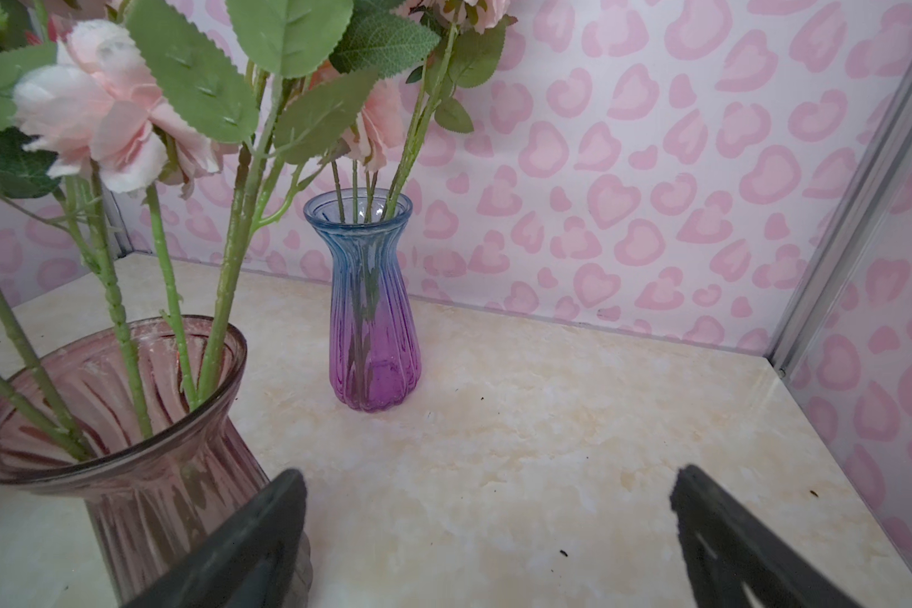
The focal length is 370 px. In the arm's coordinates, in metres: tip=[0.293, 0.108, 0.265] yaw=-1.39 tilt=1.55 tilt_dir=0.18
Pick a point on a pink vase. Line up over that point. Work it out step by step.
Pink vase: at (129, 506)
Going straight down, the gripper lands: below the image
Gap right in the image ≈ -0.153 m
Gap up in the image ≈ 0.042 m
Image right, in the arm's axes = (cos(yaw), sin(yaw)) = (cos(-1.39), sin(-1.39)) = (0.180, -0.984)
Image up, in the arm's axes = (-sin(yaw), cos(yaw)) = (0.984, 0.180)
Move = gap right × image right + gap up × image up = -0.153 × (0.180, -0.984) + 0.042 × (0.984, 0.180) = (0.014, 0.158) m
Target = tip + move = (0.293, 0.108) + (0.014, 0.158) = (0.307, 0.266) m
Distance to move = √(0.014² + 0.158²) = 0.159 m
Already lined up (within 0.02 m)? 0.159 ≥ 0.02, so no
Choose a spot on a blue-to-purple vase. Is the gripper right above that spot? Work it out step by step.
Blue-to-purple vase: at (372, 310)
Going straight down, the gripper lands: below the image
Gap right in the image ≈ -0.109 m
Gap up in the image ≈ 0.265 m
Image right, in the arm's axes = (cos(yaw), sin(yaw)) = (cos(-1.39), sin(-1.39)) = (0.180, -0.984)
Image up, in the arm's axes = (-sin(yaw), cos(yaw)) = (0.984, 0.180)
Move = gap right × image right + gap up × image up = -0.109 × (0.180, -0.984) + 0.265 × (0.984, 0.180) = (0.241, 0.155) m
Target = tip + move = (0.293, 0.108) + (0.241, 0.155) = (0.534, 0.263) m
Distance to move = √(0.241² + 0.155²) = 0.287 m
Lined up (within 0.02 m)? 0.287 ≥ 0.02, so no
